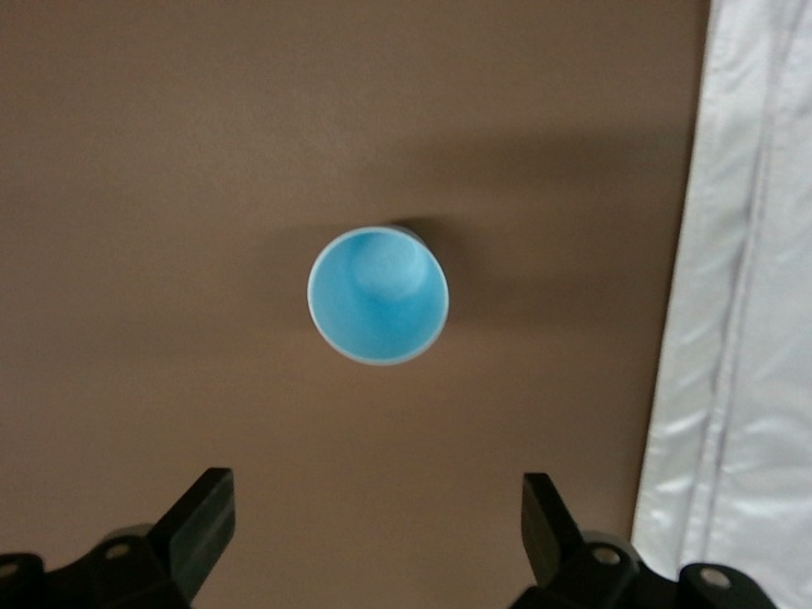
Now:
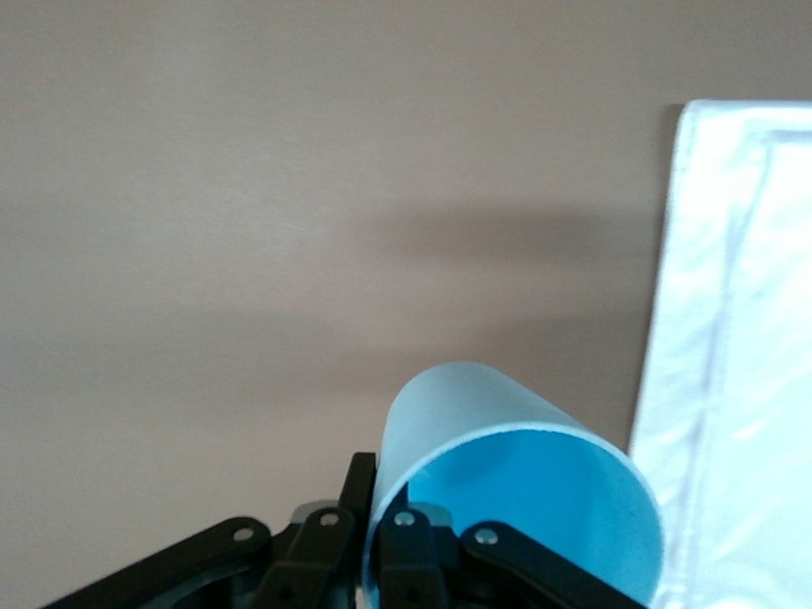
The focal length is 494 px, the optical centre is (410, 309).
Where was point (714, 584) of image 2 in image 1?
[741, 409]
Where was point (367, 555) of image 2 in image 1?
on the gripper
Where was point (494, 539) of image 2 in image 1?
on the gripper
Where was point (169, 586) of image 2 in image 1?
on the gripper
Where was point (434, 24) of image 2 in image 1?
out of view
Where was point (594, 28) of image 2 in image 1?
out of view
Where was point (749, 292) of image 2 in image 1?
[780, 117]
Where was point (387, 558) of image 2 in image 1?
on the gripper
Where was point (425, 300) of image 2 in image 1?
[456, 154]
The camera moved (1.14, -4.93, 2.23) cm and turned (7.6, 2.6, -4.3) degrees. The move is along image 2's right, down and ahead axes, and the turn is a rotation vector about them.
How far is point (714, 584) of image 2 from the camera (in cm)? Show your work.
In image 1: (741, 409)
Lens distortion: small
Corrected for the turn = (741, 409) rotated by (-7.6, -2.6, 4.3) degrees = (711, 500)
Disparity in y = 500 - 584 = -84 px
Pixels from centre = 500 - 309 = 191 px
Depth = (focal length * move down - pixels from centre * move ahead) / disparity = (494 * (-4.93) - 191 * 2.23) / (-84) = (-2435.42 - 425.93) / (-84) = -2861.35 / (-84) = 34.1 cm
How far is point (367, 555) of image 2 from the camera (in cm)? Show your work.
In image 1: it moves with the camera, so can't triangulate
Estimated depth ~ 12.1 cm
